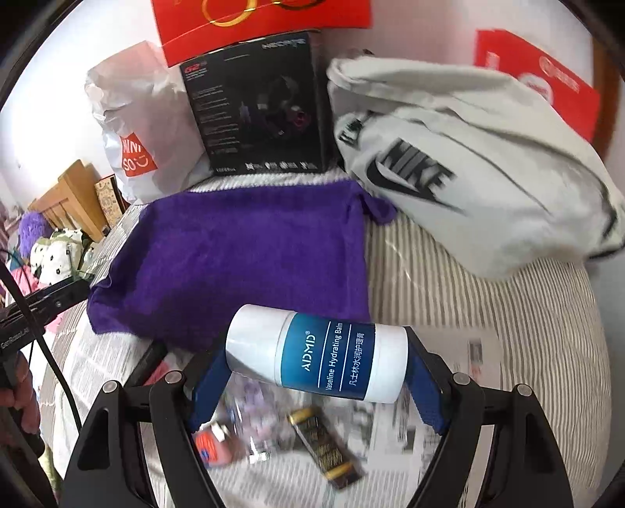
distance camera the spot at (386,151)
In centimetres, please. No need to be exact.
25 centimetres
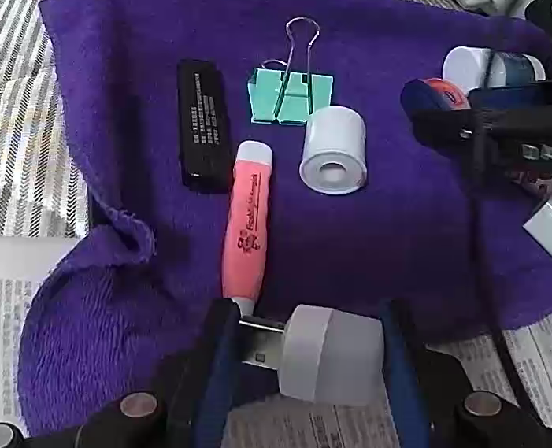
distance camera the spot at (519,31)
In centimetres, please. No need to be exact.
33 centimetres
